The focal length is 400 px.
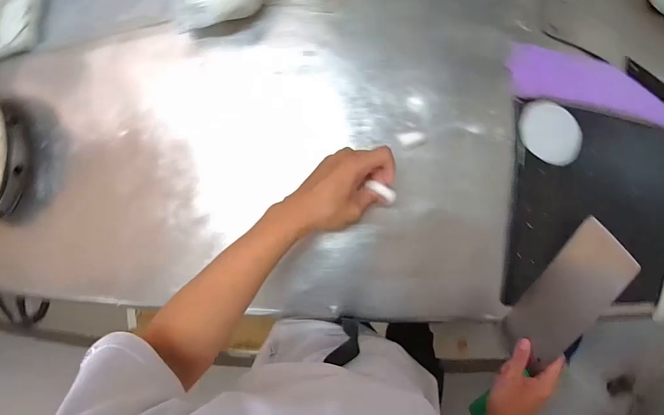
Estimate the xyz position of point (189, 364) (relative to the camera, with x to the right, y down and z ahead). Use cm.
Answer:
(-14.4, 15.8, 36.3)

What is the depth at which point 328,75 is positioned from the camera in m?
0.558

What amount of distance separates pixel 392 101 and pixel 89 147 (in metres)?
0.496

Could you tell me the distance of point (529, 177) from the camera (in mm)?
527

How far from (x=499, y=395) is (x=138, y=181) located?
0.606 meters

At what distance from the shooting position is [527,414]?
42.6cm

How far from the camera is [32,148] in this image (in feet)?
1.920

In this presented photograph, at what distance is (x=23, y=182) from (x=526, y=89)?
879 millimetres

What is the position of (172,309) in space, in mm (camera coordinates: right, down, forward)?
(-159, 99, 365)

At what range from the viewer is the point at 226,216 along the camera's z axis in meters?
0.578

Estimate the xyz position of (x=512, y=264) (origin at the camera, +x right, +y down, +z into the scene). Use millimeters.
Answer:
(271, 78, 550)

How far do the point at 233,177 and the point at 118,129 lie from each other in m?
0.216

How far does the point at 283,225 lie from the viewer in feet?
1.410

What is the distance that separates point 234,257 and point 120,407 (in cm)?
21.7

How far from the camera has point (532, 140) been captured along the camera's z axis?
52.1 centimetres

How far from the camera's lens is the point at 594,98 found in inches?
20.36

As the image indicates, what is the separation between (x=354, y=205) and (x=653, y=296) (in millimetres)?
570

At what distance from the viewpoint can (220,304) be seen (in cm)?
37.7
